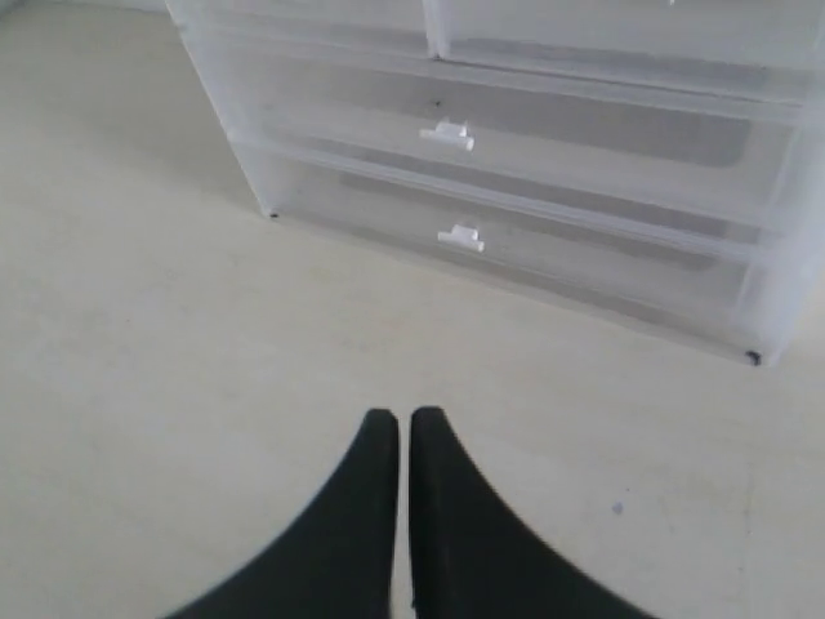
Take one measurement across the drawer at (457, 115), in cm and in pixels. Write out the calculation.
True span ≈ 33.1 cm
Opposite edges: (199, 69), (779, 174)
Span in pixels = √((779 - 199)² + (174 - 69)²) = 589 px
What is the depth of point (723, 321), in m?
0.357
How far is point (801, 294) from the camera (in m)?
0.311
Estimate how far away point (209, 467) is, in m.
0.359
